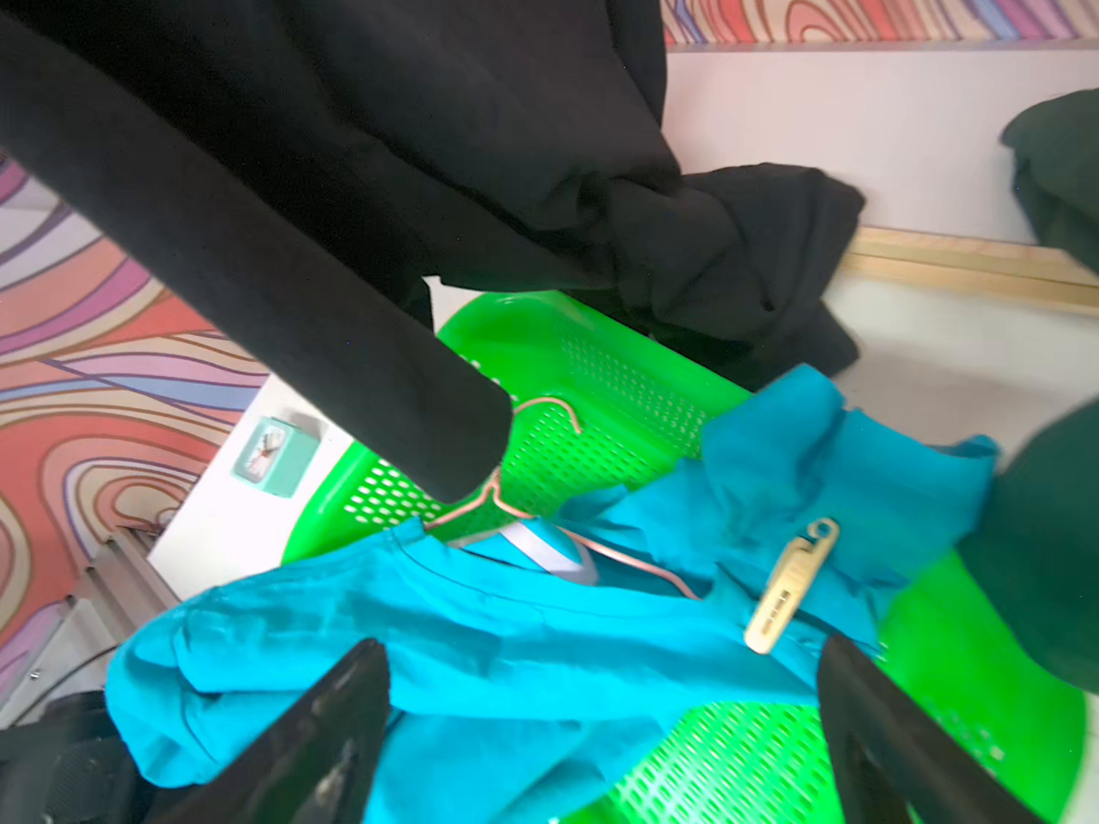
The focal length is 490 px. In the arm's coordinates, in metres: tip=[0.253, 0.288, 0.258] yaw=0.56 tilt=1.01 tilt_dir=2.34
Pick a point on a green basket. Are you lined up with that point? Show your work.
Green basket: at (740, 766)
Where the gripper would land, going straight down: (720, 677)
Gap right in the picture ≈ 0.001 m
Gap up in the picture ≈ -0.040 m
Picture right, in the arm's axes = (cos(yaw), sin(yaw)) = (cos(0.56), sin(0.56)) = (0.847, 0.531)
Picture up, in the arm's axes = (-sin(yaw), cos(yaw)) = (-0.531, 0.847)
Move = gap right × picture right + gap up × picture up = 0.001 × (0.847, 0.531) + (-0.040) × (-0.531, 0.847) = (0.022, -0.033) m
Goal = tip + move = (0.253, 0.288) + (0.022, -0.033) = (0.275, 0.255) m
Length of the move = √(0.022² + (-0.033)²) = 0.040 m
Lined up (within 0.02 m)? 0.040 ≥ 0.02, so no
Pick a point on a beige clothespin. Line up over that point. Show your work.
Beige clothespin: at (799, 564)
Where the gripper would land, going straight down: (720, 677)
Gap right in the picture ≈ 0.045 m
Gap up in the picture ≈ 0.047 m
Picture right, in the arm's axes = (cos(yaw), sin(yaw)) = (cos(0.56), sin(0.56)) = (0.847, 0.531)
Picture up, in the arm's axes = (-sin(yaw), cos(yaw)) = (-0.531, 0.847)
Move = gap right × picture right + gap up × picture up = 0.045 × (0.847, 0.531) + 0.047 × (-0.531, 0.847) = (0.013, 0.064) m
Goal = tip + move = (0.253, 0.288) + (0.013, 0.064) = (0.266, 0.352) m
Length of the move = √(0.013² + 0.064²) = 0.065 m
Lined up already (within 0.02 m)? 0.065 ≥ 0.02, so no
